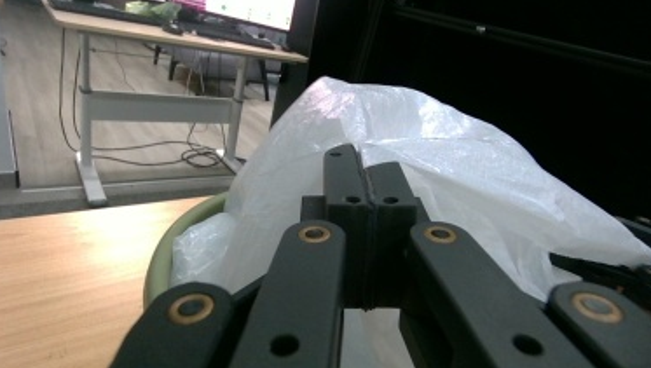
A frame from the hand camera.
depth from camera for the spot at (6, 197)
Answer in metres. ~1.498 metres
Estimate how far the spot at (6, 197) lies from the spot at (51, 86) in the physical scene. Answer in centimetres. ~160.8 centimetres
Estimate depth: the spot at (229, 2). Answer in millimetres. ~1819 millimetres
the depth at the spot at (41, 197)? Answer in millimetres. ~1556 millimetres
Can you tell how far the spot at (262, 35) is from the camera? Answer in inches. ~75.6 inches
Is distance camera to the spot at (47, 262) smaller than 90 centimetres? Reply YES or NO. YES
